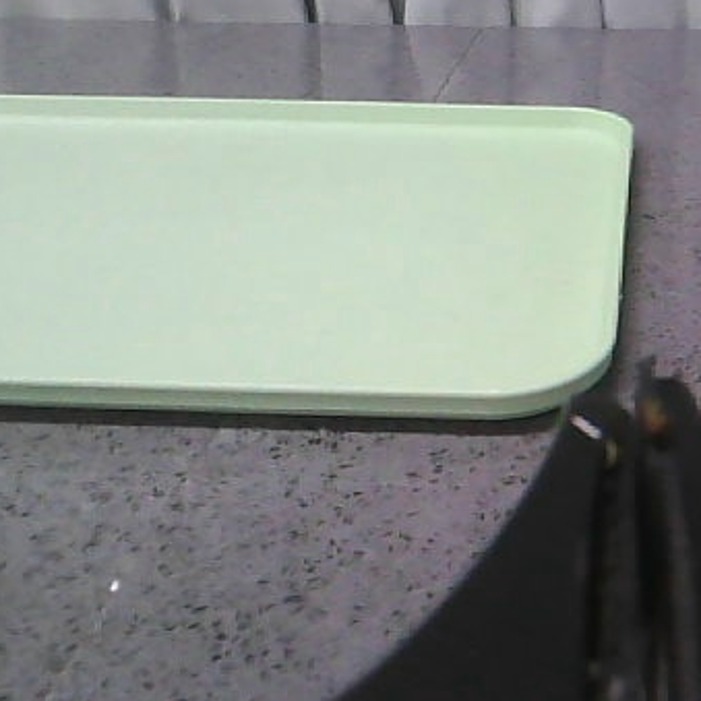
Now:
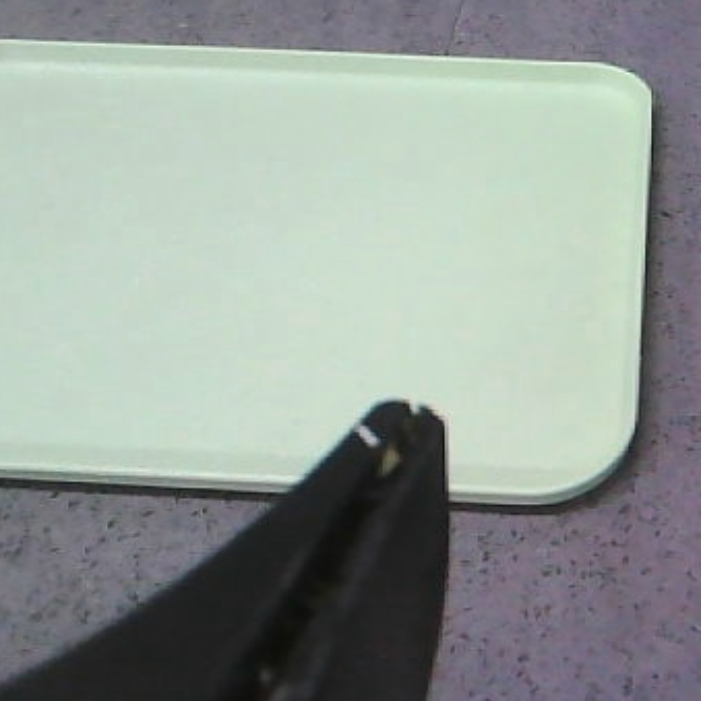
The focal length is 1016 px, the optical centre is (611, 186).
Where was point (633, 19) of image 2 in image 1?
[614, 93]
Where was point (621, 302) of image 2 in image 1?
[599, 272]
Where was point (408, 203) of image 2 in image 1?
[374, 205]
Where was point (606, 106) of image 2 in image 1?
[586, 144]
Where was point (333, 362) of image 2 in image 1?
[278, 316]
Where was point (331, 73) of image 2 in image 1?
[306, 122]
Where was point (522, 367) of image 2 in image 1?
[488, 318]
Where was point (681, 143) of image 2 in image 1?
[663, 169]
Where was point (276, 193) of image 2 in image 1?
[234, 198]
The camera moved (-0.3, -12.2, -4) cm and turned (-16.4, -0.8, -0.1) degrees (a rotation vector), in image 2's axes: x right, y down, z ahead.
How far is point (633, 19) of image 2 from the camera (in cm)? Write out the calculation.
Same point in image 1: (614, 93)
Lens distortion: small
Corrected for the turn = (614, 93) rotated by (16.4, 0.8, 0.1) degrees = (629, -217)
Disparity in y = -217 - 19 = -236 px
Pixels from centre = -217 - 186 = -403 px
Depth = (focal length × move down - pixels from centre × move ahead) / disparity = (1016 × (-12.2) - (-403) × (-4)) / (-236) = (-12395.2 - 1612) / (-236) = -14007.2 / (-236) = 59.4 cm
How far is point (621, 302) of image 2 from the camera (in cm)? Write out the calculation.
Same point in image 1: (599, 272)
Lens distortion: small
Corrected for the turn = (599, 272) rotated by (16.4, 0.8, 0.1) degrees = (613, -22)
Disparity in y = -22 - 302 = -324 px
Pixels from centre = -22 - 186 = -208 px
Depth = (focal length × move down - pixels from centre × move ahead) / disparity = (1016 × (-12.2) - (-208) × (-4)) / (-324) = (-12395.2 - 832) / (-324) = -13227.2 / (-324) = 40.8 cm
